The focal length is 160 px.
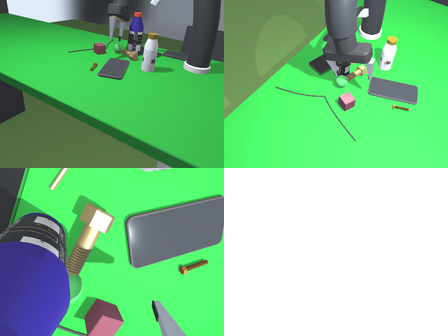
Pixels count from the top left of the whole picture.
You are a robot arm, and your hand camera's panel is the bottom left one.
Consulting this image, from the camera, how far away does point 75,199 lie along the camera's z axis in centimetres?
18.0

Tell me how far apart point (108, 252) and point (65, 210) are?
74 mm

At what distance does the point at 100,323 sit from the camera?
210 mm

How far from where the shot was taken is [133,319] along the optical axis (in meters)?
0.277

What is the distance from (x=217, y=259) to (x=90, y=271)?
223 millimetres

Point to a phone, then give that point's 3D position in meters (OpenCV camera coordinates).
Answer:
[174, 231], at (0.087, -0.029, 0.223)

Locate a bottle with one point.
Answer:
(24, 285)

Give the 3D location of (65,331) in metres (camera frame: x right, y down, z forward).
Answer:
(-0.070, 0.119, 0.245)

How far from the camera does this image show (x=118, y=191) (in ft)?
0.621

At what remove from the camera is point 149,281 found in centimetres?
25.6

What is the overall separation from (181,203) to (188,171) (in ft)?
0.130

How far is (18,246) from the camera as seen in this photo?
8.3 cm

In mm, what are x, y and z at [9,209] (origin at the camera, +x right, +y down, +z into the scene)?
(-99, -42, 159)

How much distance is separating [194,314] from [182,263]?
0.134 metres

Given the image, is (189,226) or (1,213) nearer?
(1,213)

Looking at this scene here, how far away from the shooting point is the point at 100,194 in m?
0.185

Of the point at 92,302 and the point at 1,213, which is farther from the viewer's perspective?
the point at 92,302

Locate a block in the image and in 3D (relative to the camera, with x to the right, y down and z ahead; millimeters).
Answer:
[103,320], at (-11, 88, 209)

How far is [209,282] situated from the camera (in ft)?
0.979

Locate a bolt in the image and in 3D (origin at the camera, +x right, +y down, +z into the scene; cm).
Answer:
(88,236), at (-2.5, -1.7, 17.4)

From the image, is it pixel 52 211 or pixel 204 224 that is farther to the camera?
pixel 204 224
